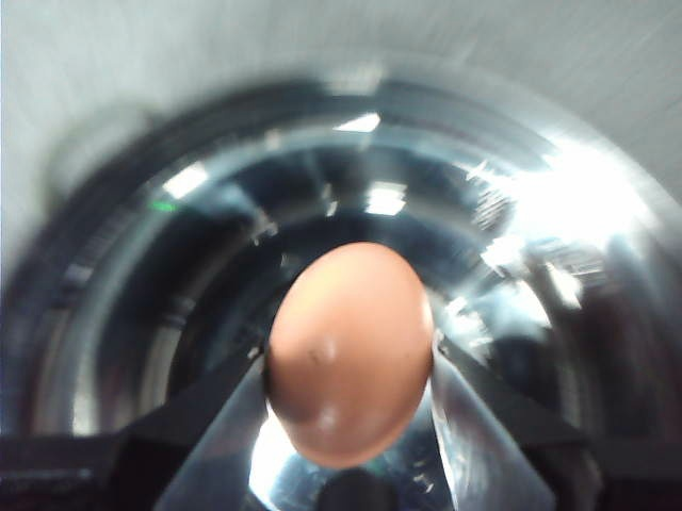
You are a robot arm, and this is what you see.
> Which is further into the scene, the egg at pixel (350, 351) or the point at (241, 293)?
the point at (241, 293)
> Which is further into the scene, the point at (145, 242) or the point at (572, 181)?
the point at (145, 242)
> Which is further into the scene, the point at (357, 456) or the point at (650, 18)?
the point at (650, 18)
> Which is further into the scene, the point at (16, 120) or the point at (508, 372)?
the point at (16, 120)
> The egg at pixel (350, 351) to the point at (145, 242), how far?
5.0 inches
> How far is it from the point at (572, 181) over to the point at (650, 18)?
8.8 inches
